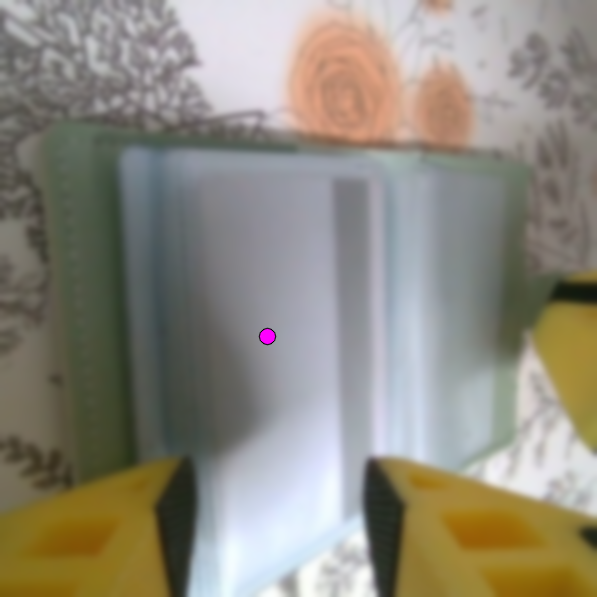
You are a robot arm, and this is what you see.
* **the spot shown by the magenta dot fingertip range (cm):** 3
